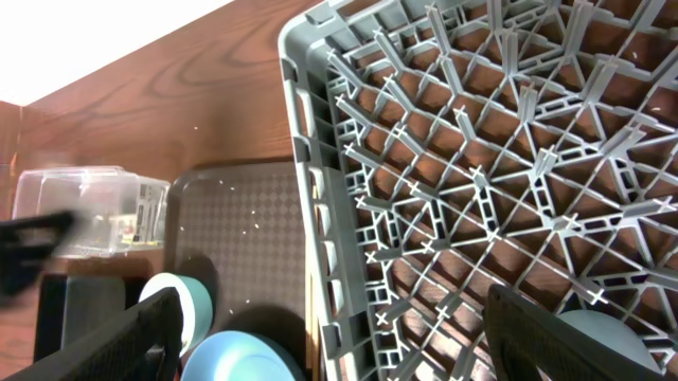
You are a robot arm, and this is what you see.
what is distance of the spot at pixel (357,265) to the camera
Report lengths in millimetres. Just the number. 387
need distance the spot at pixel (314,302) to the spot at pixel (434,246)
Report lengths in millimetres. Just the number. 183
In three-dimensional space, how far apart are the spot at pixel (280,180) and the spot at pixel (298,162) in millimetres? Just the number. 131
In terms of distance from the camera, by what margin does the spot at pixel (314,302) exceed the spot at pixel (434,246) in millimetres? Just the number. 108
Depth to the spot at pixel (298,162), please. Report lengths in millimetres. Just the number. 352
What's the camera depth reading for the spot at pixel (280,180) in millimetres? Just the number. 476
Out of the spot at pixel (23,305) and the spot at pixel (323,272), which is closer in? spot at pixel (323,272)
